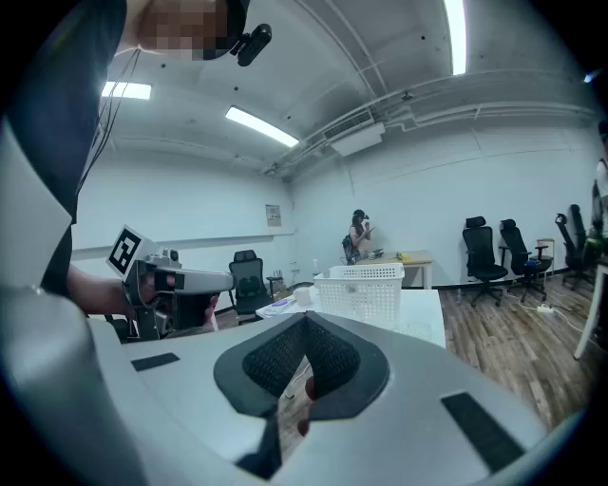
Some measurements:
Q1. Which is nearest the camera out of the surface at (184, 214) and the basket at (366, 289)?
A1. basket at (366, 289)

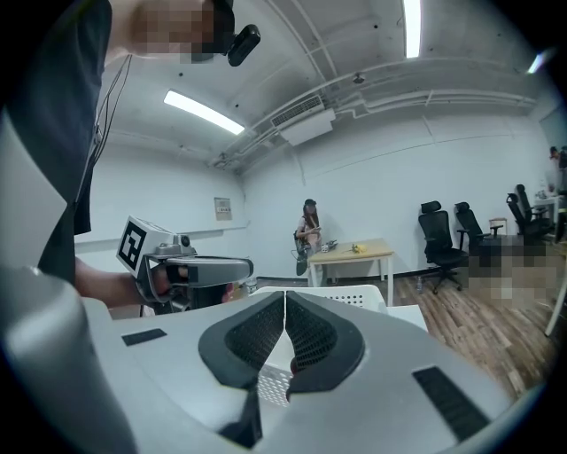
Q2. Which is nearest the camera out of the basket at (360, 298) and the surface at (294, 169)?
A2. basket at (360, 298)

